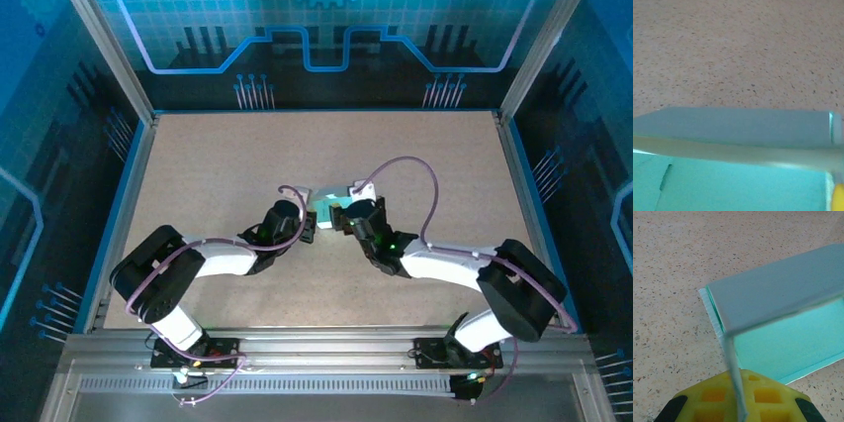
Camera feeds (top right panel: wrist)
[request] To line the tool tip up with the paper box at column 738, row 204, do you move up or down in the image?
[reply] Down.
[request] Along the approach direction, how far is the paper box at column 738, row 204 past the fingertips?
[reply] 0.070 m.
